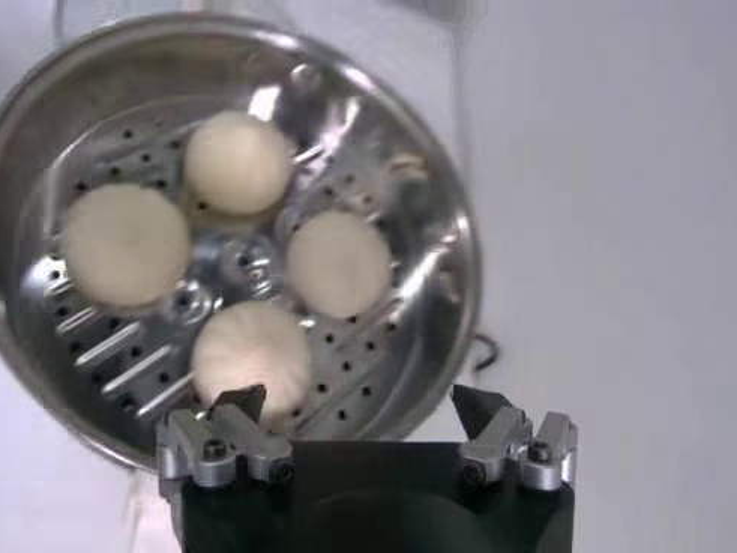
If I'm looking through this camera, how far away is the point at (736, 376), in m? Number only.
0.685

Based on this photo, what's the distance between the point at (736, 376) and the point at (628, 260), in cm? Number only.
21.6

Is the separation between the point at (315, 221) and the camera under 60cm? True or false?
true

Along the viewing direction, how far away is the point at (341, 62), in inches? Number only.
14.1

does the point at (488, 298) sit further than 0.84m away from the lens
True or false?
false

